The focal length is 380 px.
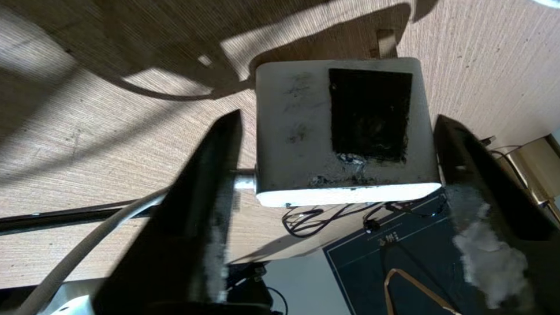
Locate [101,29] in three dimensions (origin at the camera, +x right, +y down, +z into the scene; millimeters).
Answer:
(-41, -30, 90)

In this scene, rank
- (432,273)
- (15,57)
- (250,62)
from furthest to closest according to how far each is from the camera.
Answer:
(432,273) → (250,62) → (15,57)

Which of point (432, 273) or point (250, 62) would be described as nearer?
point (250, 62)

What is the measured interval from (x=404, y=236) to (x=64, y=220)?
28.91 inches

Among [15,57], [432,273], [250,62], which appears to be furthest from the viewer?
[432,273]

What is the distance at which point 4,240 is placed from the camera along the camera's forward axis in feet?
0.599

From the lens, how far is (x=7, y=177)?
0.443ft

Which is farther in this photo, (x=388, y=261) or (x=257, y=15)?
(x=388, y=261)

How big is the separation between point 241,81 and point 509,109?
33.5cm

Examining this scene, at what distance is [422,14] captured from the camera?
134 millimetres

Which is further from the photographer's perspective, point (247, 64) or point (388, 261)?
point (388, 261)

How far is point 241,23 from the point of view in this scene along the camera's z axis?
0.343 ft

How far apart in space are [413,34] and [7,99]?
0.445 ft

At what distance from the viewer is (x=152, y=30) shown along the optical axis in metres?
0.095

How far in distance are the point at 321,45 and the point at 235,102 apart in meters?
0.039

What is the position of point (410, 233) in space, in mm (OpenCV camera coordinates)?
(280, 163, 792)

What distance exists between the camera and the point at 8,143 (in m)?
0.119

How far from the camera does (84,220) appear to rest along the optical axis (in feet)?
0.613

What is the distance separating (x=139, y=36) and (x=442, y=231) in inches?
30.69

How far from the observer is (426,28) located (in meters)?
0.145

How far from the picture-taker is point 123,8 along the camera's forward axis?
0.086 metres

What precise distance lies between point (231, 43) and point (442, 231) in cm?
75.7

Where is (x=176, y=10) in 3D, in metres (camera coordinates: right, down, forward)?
(-0.025, -0.036, 0.092)
